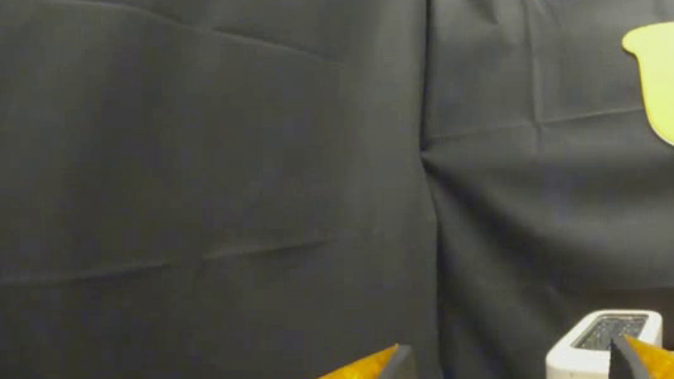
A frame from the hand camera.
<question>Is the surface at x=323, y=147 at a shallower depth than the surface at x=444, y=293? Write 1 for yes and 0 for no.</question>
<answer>1</answer>
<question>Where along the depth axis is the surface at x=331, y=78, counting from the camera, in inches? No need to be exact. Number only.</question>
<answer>33</answer>
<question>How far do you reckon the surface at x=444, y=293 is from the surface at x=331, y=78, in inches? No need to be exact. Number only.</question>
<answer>25</answer>
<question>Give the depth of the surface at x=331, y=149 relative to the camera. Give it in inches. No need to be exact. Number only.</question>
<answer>32</answer>
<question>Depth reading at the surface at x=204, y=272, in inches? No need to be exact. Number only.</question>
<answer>26</answer>
